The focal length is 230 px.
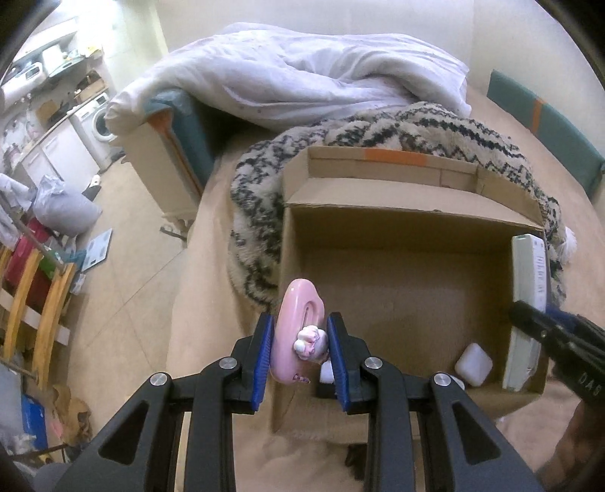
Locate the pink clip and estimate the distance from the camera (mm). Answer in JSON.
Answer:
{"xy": [298, 333], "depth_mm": 104}

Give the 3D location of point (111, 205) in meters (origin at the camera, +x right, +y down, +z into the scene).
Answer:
(-1.439, -0.400, 1.319)

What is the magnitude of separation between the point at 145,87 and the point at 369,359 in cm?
62.1

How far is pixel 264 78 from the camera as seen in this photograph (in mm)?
346

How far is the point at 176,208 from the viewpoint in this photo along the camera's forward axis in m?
0.868

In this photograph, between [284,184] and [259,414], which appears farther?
[259,414]

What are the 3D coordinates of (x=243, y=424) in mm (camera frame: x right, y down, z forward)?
(-66, 192, 214)

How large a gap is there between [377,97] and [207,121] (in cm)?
41.2

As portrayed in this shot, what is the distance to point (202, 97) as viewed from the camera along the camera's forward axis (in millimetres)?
349

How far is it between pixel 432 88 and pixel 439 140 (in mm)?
282

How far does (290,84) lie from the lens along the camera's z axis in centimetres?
37.7

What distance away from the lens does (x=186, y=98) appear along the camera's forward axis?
13.18 inches

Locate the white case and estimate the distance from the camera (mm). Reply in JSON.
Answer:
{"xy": [473, 364], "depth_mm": 199}

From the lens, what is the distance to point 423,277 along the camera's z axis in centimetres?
25.5

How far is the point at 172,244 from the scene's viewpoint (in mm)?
1000

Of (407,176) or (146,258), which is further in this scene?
(146,258)

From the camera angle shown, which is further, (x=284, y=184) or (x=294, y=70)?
(x=294, y=70)

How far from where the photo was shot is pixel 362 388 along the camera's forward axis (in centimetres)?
6.9

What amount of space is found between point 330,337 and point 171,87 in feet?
1.654
